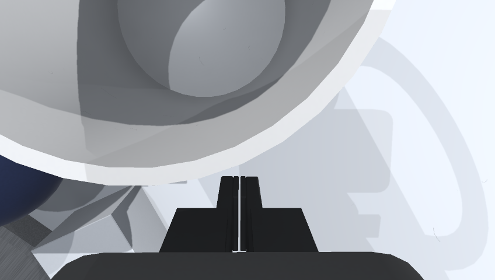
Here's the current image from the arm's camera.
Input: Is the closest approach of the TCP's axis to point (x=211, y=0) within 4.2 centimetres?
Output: Nope
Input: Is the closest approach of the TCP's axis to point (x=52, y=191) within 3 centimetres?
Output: Nope
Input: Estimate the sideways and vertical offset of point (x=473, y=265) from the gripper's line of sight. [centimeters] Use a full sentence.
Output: Aligning the claw with point (x=473, y=265) in the gripper's own frame takes 13.4 centimetres right and 6.0 centimetres down.
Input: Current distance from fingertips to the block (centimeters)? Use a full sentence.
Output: Right now, the block is 5.8 centimetres from the gripper tips.
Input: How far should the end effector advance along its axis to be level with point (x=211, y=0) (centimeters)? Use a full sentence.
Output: Looking down the gripper's axis, the fingertips are behind point (x=211, y=0) by 3.7 centimetres.
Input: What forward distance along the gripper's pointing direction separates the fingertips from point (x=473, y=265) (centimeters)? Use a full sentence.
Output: The remaining forward travel before the fingers are even with point (x=473, y=265) is 3.9 centimetres.
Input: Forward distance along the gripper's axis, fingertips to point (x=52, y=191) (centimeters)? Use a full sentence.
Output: For the fingertips to be even with point (x=52, y=191), the arm must advance 0.5 centimetres.
